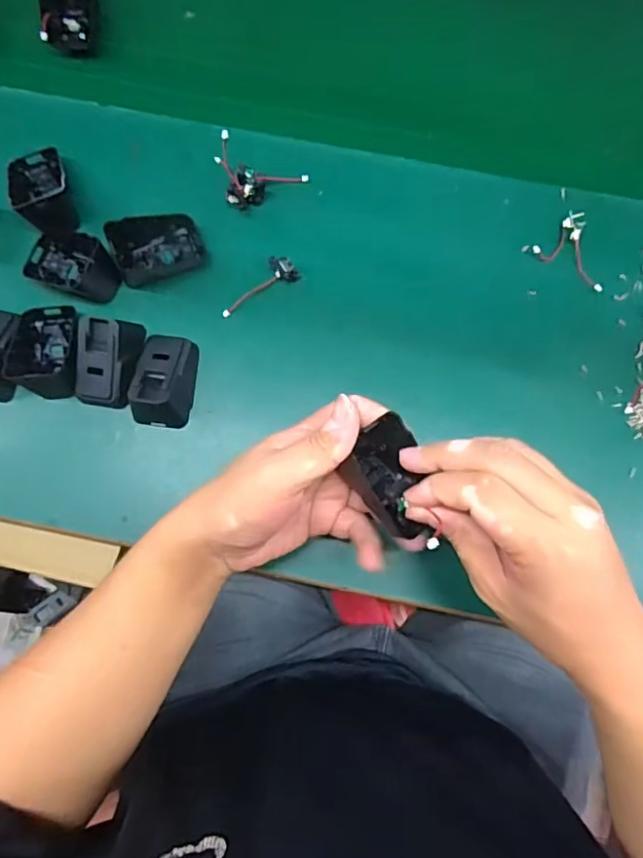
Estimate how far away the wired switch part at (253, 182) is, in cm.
44.7
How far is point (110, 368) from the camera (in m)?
0.404
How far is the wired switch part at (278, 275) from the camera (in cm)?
44.1
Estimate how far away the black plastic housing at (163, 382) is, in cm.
41.9
